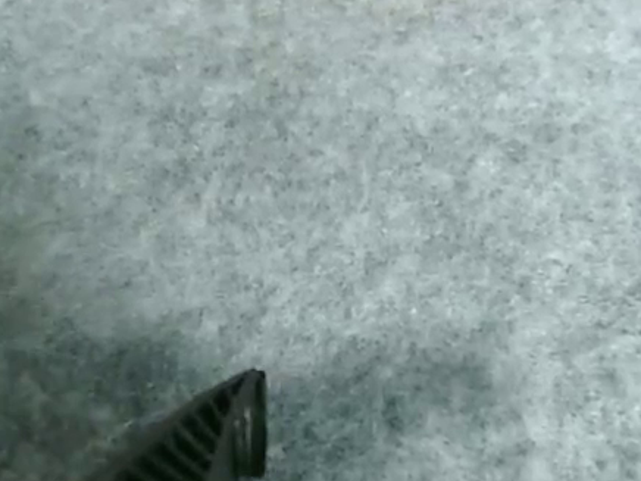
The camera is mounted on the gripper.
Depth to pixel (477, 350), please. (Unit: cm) Approx. 15.4 cm
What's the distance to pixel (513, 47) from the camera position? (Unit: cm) Approx. 18.4 cm
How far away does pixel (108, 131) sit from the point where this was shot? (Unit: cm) Approx. 17.2 cm
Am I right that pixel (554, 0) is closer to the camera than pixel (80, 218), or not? No
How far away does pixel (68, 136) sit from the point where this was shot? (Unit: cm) Approx. 17.1 cm
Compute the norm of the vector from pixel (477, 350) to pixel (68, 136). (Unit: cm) Approx. 11.5 cm
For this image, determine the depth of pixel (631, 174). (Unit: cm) Approx. 17.1 cm
